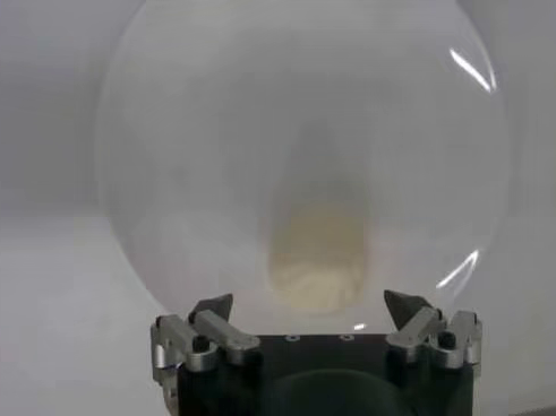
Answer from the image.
Q: The surface at 134,209 is less than 40 centimetres from camera, true? Reply YES or NO.
A: YES
Q: The surface at 546,392 is less than 20 centimetres from camera, true? Reply YES or NO.
A: NO
Q: The surface at 536,390 is less than 30 centimetres from camera, true? Reply YES or NO.
A: NO
Q: The surface at 202,294 is less than 50 centimetres from camera, true? Reply YES or NO.
A: YES
Q: The surface at 238,223 is less than 41 centimetres from camera, true? Reply YES or NO.
A: YES
Q: The surface at 69,86 is less than 10 centimetres from camera, true? Reply YES or NO.
A: NO
Q: Find the real distance, not the image one, between the surface at 202,294 and the surface at 536,390. Report lengths in cm. Roughly is fine. Tell me briefly.
A: approx 35 centimetres
Q: Work out how far the surface at 328,37 is from the surface at 546,392. Report lengths in cm. Roughly is fine. Tell me briefly.
A: Somewhere around 40 centimetres.
